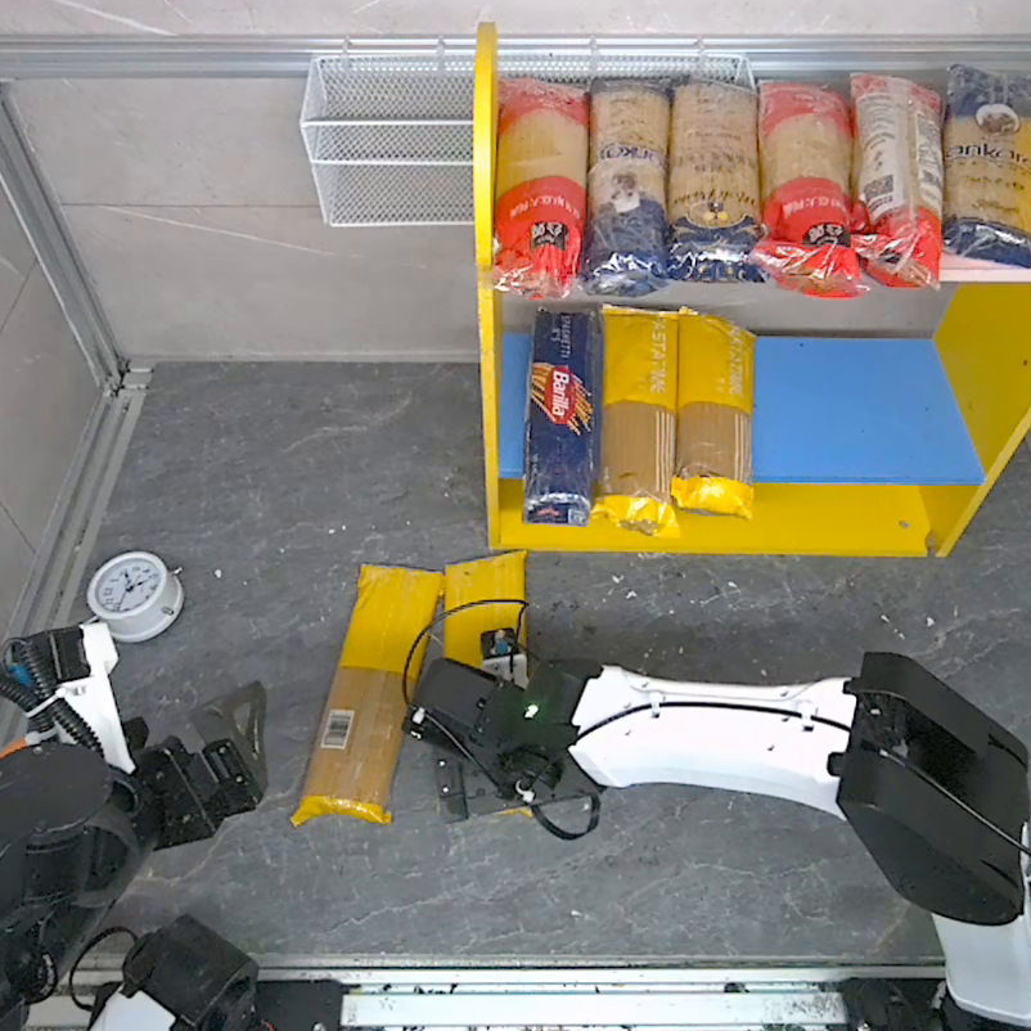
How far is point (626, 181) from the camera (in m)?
0.752
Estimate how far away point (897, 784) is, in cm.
46.8
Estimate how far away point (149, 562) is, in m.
0.987
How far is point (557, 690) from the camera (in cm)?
62.8
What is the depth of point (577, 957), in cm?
79.7
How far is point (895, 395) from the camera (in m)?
1.005
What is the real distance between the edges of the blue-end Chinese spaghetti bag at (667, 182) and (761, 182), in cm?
7.5
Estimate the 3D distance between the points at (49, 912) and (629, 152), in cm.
65.1
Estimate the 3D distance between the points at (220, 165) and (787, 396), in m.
0.672
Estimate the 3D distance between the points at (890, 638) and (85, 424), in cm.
102.3
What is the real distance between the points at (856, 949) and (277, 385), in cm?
88.9
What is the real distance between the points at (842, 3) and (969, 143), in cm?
22.2
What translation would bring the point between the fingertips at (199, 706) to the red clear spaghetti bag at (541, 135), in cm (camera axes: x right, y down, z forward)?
23.8, -44.0, 15.3
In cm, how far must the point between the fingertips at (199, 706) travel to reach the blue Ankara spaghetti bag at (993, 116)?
80.7
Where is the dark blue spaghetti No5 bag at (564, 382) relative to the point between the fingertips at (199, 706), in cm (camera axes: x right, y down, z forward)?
26.7, -24.2, 31.9
